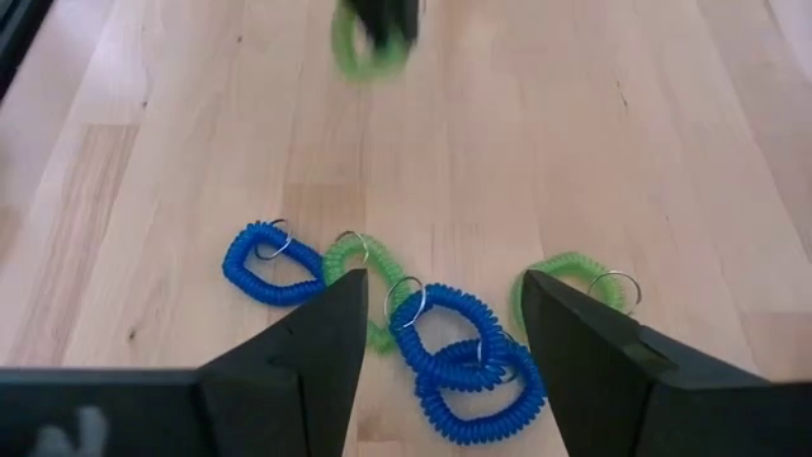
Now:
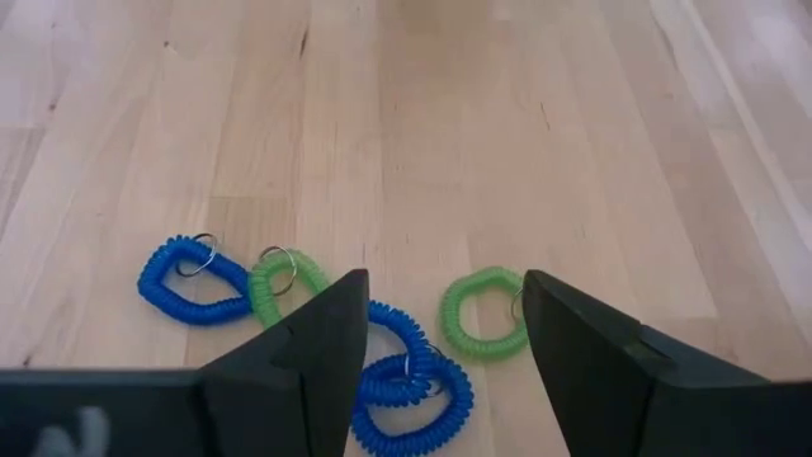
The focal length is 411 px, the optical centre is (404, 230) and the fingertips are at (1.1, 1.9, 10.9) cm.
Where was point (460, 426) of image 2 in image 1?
[535, 415]
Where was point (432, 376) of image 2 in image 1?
[505, 362]
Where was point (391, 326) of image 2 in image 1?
[463, 311]
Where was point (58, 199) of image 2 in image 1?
[152, 190]
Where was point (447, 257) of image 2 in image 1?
[519, 243]
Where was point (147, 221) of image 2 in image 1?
[229, 208]
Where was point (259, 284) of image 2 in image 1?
[333, 268]
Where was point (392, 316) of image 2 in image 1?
[464, 301]
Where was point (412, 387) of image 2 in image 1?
[486, 373]
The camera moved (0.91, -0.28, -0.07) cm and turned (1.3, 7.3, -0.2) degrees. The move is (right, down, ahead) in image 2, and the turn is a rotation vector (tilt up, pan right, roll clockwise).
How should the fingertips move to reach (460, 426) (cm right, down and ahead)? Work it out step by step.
Same point in image 1: (535, 415)
Lens distortion: small
Without the rotation = (535, 415) rotated by (-1.3, -7.3, 0.2) degrees = (480, 421)
Parallax in x = 480 - 460 = 20 px
Pixels from centre = 480 - 404 = 76 px
Depth = (focal length * move right - pixels from centre * move ahead) / parallax = (411 * 0.91 - 76 * (-0.07)) / 20 = (374.01 - (-5.32)) / 20 = 379.33 / 20 = 19.0 cm
Right of the camera = (x - centre x) * depth / focal length = (460 - 404) * 19.0 / 411 = 2.6 cm
Down from the camera = (y - centre y) * depth / focal length = (426 - 230) * 19.0 / 411 = 9.1 cm
From the fingertips = (right, down, depth) - fingertips = (2.6, 9.1, 19.0) - (1.1, 1.9, 10.9) = (1.5, 7.2, 8.1) cm
If I closed now, would that point be between the fingertips? no
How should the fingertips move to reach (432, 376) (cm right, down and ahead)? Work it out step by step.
Same point in image 1: (505, 362)
Lens distortion: small
Without the rotation = (505, 362) rotated by (-1.3, -7.3, 0.2) degrees = (451, 370)
Parallax in x = 451 - 432 = 19 px
Pixels from centre = 451 - 404 = 47 px
Depth = (focal length * move right - pixels from centre * move ahead) / parallax = (411 * 0.91 - 47 * (-0.07)) / 19 = (374.01 - (-3.29)) / 19 = 377.3 / 19 = 19.9 cm
Right of the camera = (x - centre x) * depth / focal length = (432 - 404) * 19.9 / 411 = 1.4 cm
Down from the camera = (y - centre y) * depth / focal length = (376 - 230) * 19.9 / 411 = 7.1 cm
From the fingertips = (right, down, depth) - fingertips = (1.4, 7.1, 19.9) - (1.1, 1.9, 10.9) = (0.3, 5.2, 9.0) cm
If I closed now, would that point be between the fingertips? no
